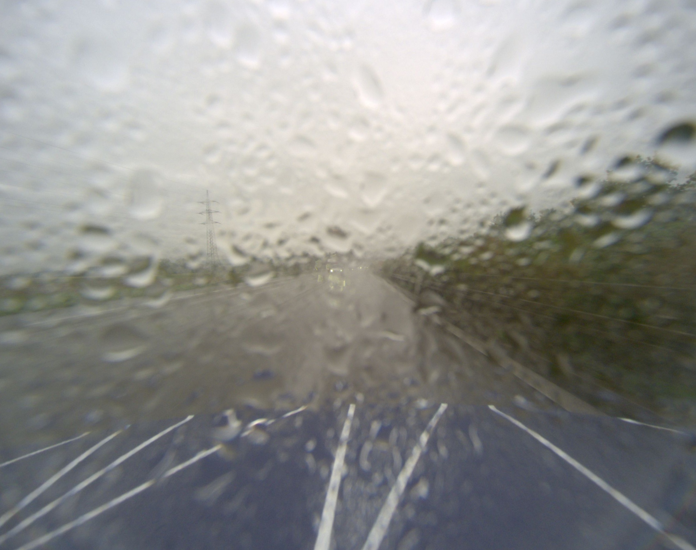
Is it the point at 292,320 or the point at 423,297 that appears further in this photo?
the point at 423,297

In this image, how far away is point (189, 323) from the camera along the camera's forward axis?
858cm

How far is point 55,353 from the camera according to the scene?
19.2ft

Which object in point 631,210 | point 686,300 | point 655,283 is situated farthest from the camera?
point 631,210

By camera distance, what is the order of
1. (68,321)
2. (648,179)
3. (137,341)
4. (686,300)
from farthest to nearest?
(648,179) > (68,321) > (137,341) > (686,300)

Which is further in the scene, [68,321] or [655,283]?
[68,321]

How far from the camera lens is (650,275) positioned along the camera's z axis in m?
3.54

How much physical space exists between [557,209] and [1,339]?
191 ft

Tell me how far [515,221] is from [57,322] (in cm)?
6067

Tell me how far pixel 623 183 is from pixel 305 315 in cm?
4113

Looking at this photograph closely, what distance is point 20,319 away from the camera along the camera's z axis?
10628 mm

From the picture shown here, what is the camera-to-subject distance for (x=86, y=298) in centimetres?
1516

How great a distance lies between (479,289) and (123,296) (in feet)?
64.8

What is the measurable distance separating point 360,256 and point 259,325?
18.2 feet

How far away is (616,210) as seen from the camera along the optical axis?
1168 inches

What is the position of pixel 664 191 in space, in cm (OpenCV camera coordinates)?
(3063, -803, 2534)

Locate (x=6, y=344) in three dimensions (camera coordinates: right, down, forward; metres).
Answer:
(-8.28, 1.69, 6.78)

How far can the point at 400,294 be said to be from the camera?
14485 mm

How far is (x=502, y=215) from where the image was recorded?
54.6 metres

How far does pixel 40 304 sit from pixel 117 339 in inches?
440

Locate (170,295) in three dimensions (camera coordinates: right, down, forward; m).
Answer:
(-11.92, 1.35, 18.50)

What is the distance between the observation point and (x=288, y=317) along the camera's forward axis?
9.13 m

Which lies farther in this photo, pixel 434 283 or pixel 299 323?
pixel 434 283
